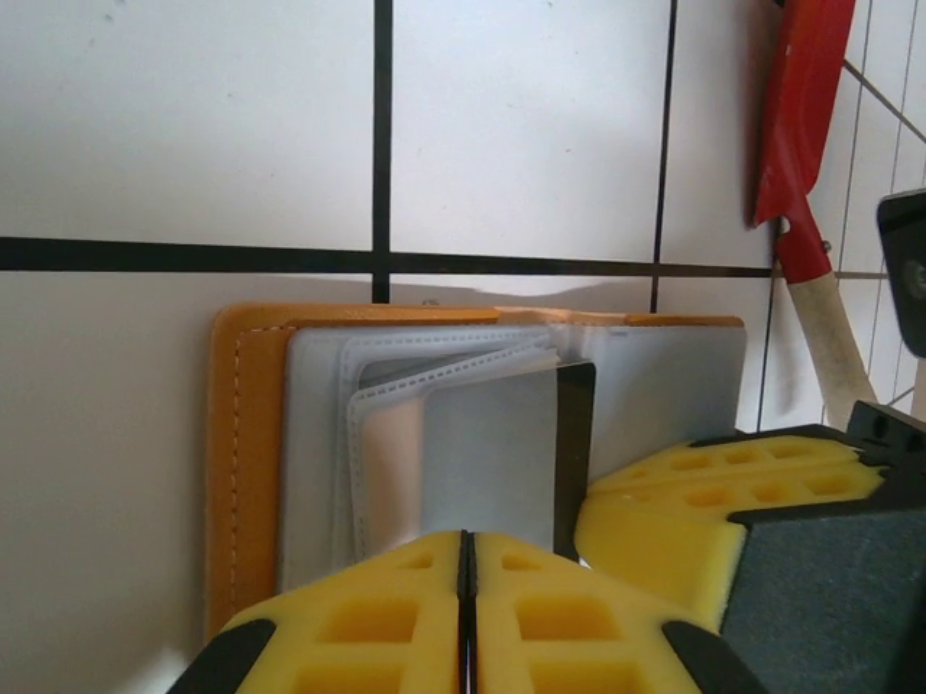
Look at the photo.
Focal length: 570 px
How far would the fingers have to move in a straight line to touch the dark strip at (387, 206)?
[a] 34 millimetres
[b] 116 millimetres
[c] 62 millimetres
[d] 18 millimetres
[c]
Aligning with the red-bladed spatula. Lateral correction? Vertical correction?
[a] left 121 millimetres; up 86 millimetres
[b] right 121 millimetres; down 86 millimetres
[c] right 121 millimetres; up 86 millimetres
[d] left 121 millimetres; down 86 millimetres
[c]
Need the left-right offset of the wooden handle wrt the fingertips.
[a] left 154 millimetres
[b] right 154 millimetres
[b]
How far ahead of your fingertips is the wooden handle, counting only the way the gripper faces?
[a] 68 millimetres
[b] 135 millimetres
[b]
What distance separates the red-bladed spatula from the camera?
[a] 53 millimetres
[b] 197 millimetres
[c] 127 millimetres
[d] 82 millimetres
[b]
